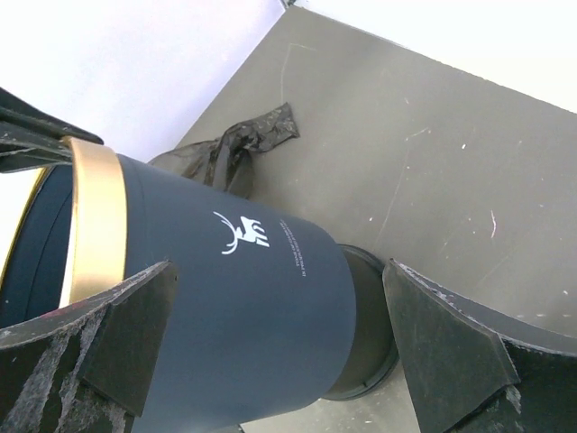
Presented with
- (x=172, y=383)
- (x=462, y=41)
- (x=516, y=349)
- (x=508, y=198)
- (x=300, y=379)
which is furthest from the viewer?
(x=462, y=41)

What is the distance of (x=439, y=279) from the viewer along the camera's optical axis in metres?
0.518

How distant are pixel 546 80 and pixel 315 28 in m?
0.477

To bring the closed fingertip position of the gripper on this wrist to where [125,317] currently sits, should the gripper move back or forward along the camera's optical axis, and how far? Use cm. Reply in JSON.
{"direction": "back", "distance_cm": 4.7}

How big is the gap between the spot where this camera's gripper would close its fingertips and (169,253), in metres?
0.084

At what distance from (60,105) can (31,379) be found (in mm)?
810

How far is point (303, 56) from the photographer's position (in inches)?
30.73

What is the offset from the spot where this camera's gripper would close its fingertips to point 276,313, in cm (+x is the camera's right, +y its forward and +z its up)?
(-0.5, 9.7, -4.5)

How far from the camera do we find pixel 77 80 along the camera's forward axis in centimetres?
70.3

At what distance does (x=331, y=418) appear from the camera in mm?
524

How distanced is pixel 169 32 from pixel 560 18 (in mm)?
698

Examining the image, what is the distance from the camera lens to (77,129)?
254 millimetres

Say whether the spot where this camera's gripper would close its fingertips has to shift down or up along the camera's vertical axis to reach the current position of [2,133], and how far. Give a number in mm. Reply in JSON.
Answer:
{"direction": "up", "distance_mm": 76}

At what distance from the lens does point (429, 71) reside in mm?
631

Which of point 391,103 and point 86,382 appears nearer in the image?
point 86,382

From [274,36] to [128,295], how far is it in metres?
0.872

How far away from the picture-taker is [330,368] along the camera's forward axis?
0.293m

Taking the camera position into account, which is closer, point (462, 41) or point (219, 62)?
point (462, 41)

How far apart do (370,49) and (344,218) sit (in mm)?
359

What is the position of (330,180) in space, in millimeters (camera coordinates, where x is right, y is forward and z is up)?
(77, 651, 71)

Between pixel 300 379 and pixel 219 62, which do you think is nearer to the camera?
pixel 300 379

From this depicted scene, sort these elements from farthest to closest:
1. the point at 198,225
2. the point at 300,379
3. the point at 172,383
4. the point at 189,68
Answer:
the point at 189,68 > the point at 300,379 > the point at 198,225 > the point at 172,383

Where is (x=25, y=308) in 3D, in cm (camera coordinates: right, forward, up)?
(-23.7, 31.5, -8.1)

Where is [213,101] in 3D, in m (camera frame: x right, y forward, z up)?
(-0.185, 0.869, 0.291)

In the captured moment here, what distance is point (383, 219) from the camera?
1.914 ft

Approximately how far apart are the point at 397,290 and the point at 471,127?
1.741ft

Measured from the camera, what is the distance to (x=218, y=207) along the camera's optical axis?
0.834 ft
